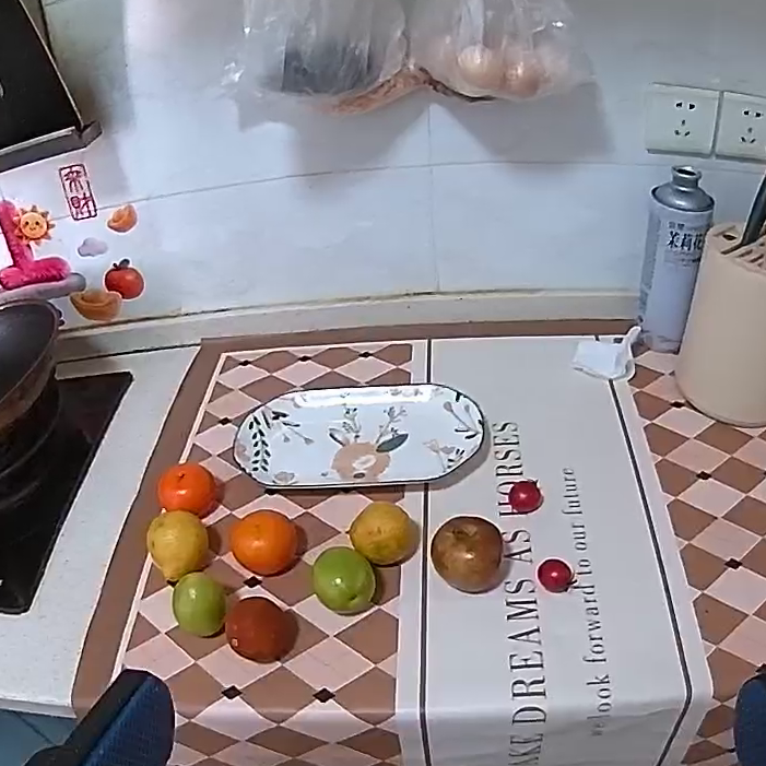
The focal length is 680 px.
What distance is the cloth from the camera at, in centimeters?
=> 55.4 cm
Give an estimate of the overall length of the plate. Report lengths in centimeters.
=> 28.4 cm
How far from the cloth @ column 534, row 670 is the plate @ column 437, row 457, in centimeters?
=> 26.7 cm
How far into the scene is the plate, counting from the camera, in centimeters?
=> 72.5 cm
